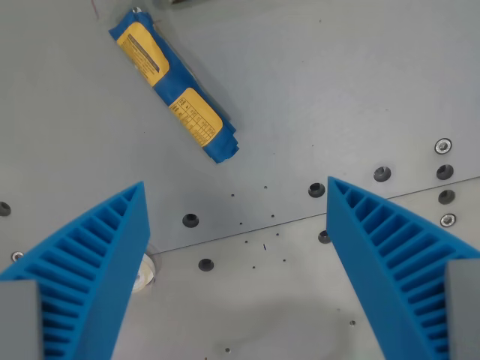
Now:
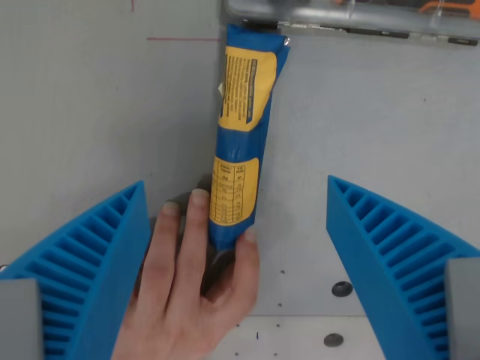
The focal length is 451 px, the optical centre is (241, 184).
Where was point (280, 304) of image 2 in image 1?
[272, 215]
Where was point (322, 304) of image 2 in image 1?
[305, 207]
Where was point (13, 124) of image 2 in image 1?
[42, 121]
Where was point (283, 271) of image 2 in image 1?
[265, 186]
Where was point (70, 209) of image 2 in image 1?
[97, 175]
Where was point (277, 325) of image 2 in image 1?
[277, 234]
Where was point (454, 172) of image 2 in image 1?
[364, 69]
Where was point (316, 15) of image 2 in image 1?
out of view
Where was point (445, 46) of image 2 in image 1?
out of view
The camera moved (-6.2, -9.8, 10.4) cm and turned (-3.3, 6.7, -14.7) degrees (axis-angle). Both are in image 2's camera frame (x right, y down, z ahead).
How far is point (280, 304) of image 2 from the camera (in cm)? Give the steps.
Same point in image 1: (272, 215)
Lens distortion: small
Without the rotation = (272, 215) rotated by (3.3, -6.7, 14.7) degrees = (214, 189)
Parallax in y = 189 - 304 = -115 px
Pixels from centre = 189 - 184 = 5 px
Depth = (focal length * move down - pixels from centre * move ahead) / parallax = (451 * (-9.8) - 5 * 10.4) / (-115) = (-4419.8 - 52) / (-115) = -4471.8 / (-115) = 38.9 cm
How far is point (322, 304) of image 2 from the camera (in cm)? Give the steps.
Same point in image 1: (305, 207)
Lens distortion: small
Without the rotation = (305, 207) rotated by (3.3, -6.7, 14.7) degrees = (248, 190)
Parallax in y = 190 - 304 = -114 px
Pixels from centre = 190 - 184 = 6 px
Depth = (focal length * move down - pixels from centre * move ahead) / parallax = (451 * (-9.8) - 6 * 10.4) / (-114) = (-4419.8 - 62.4) / (-114) = -4482.2 / (-114) = 39.3 cm
